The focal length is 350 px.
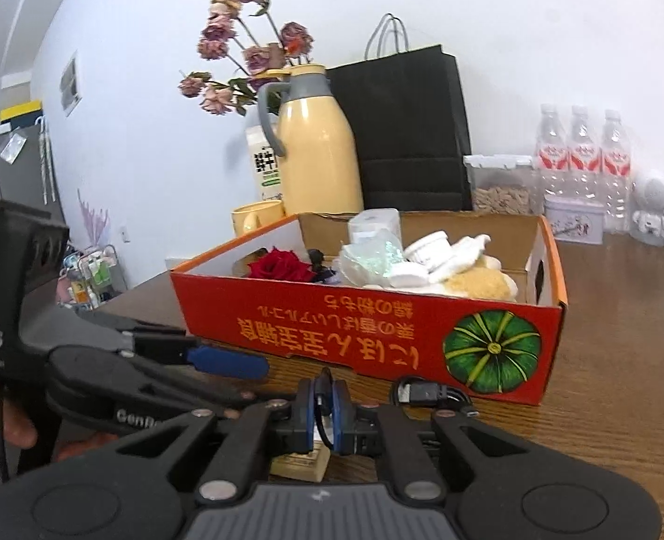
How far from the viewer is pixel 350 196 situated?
1.939 ft

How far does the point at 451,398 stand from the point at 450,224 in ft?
0.834

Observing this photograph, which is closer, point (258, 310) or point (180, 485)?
point (180, 485)

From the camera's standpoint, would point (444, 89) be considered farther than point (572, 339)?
Yes

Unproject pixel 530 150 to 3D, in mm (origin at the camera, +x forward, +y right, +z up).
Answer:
(569, 382, 239)

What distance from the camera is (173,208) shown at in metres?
1.252

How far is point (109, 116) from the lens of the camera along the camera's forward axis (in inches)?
51.39

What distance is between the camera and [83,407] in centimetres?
10.1

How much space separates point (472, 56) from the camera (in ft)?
1.823

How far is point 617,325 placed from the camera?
9.46 inches

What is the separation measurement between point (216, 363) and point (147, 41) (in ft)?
4.632

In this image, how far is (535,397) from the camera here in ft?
0.587

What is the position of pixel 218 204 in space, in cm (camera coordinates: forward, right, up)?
(110.2, -37.3, 22.2)

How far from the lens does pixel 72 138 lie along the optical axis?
64.10 inches

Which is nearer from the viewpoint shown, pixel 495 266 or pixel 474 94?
pixel 495 266

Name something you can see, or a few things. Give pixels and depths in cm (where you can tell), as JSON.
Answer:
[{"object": "small yellow block", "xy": [298, 464]}, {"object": "black paper bag", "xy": [408, 126], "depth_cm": 58.4}, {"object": "red cardboard box", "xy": [368, 323], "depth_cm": 22.0}, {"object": "black cable", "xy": [429, 394]}]

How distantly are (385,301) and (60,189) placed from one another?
283.0cm

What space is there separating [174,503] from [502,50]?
2.481 ft
